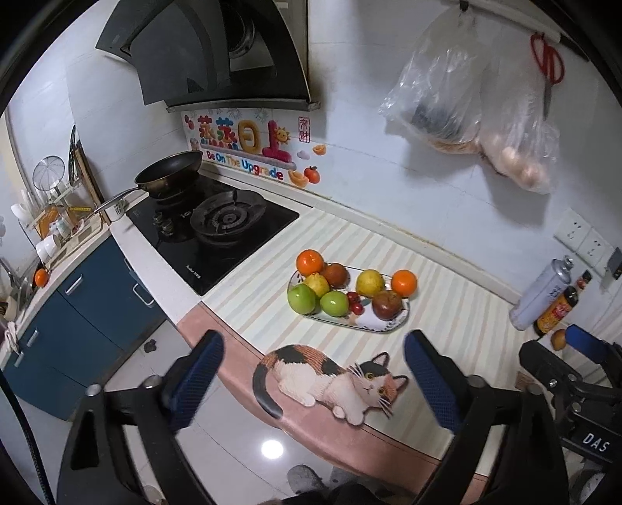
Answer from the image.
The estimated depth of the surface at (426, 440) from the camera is 12.6 inches.
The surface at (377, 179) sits 23.4 inches from the camera.
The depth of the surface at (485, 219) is 18.2 inches.
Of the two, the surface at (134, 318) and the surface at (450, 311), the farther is the surface at (134, 318).
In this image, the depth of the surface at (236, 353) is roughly 17.8 inches.
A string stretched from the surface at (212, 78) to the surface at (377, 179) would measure 19.5 inches.
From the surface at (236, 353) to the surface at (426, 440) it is 16.5 inches.
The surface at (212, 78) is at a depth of 15.3 inches.
